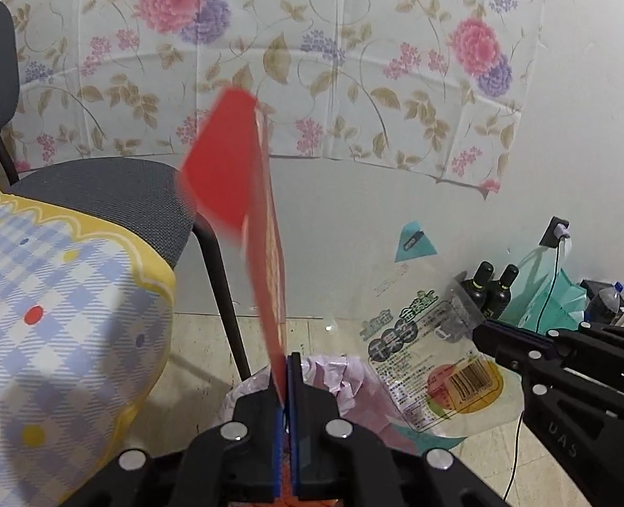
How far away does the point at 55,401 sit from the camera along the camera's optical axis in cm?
12.0

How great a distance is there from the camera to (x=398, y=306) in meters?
0.209

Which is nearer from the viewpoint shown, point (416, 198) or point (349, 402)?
point (349, 402)

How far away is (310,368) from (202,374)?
1.221 feet

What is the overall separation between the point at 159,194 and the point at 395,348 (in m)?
0.237

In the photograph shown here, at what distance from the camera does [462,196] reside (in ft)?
1.997

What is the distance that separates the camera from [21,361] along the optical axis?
11.4cm

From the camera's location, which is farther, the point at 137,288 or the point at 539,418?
the point at 137,288

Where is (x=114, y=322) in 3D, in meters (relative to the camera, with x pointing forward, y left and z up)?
(0.168, 0.123, -0.041)

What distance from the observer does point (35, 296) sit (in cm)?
14.8

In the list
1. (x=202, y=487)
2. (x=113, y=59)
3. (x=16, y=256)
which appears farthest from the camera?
(x=113, y=59)

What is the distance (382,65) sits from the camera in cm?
44.9

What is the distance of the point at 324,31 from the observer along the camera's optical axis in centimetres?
40.9

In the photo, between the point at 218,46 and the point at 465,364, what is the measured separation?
50.9 centimetres

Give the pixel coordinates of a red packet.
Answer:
[269, 231]

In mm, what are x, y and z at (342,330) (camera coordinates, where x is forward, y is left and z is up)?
(777, -77, -189)

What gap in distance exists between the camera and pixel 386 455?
0.063 meters

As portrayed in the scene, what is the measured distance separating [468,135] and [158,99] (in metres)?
0.548
